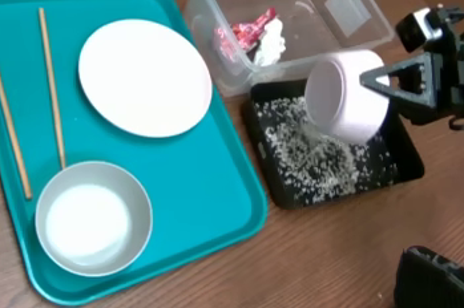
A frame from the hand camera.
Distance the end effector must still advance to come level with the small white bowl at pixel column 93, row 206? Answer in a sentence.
Counting only the direction the gripper points, the small white bowl at pixel column 93, row 206 is ahead of the jaw tips by 32.0 centimeters.

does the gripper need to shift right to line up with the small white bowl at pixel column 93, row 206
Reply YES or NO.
NO

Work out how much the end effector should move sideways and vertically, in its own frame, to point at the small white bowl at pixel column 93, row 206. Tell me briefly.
Shift 11.0 centimeters to the left and 24.1 centimeters down.

